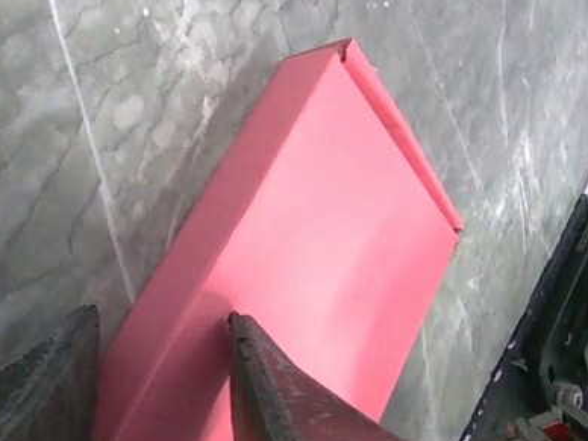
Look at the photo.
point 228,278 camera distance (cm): 15.2
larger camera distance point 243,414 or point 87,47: point 87,47
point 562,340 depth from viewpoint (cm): 35.2
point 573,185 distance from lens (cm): 38.5
